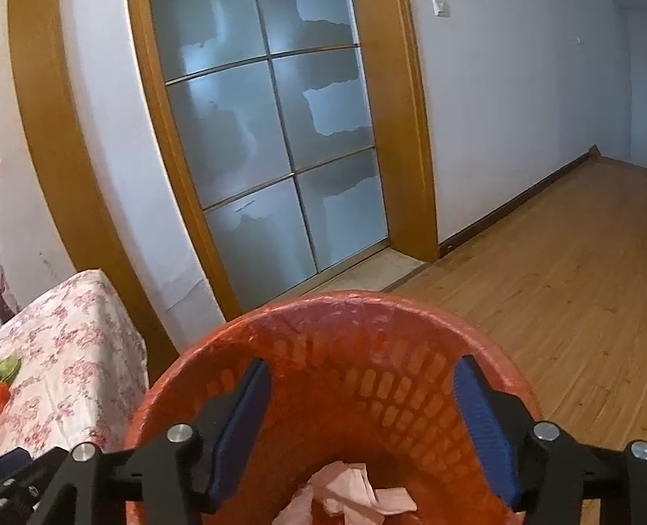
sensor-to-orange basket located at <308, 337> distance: 32.1 cm.
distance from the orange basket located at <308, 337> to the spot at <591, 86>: 365.3 cm.
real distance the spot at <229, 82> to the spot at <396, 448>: 131.0 cm.
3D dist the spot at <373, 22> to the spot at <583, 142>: 247.3 cm.
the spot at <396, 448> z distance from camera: 36.5 cm.
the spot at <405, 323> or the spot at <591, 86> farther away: The spot at <591, 86>.
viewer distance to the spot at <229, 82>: 119.6 cm.
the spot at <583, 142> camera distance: 245.7 cm.
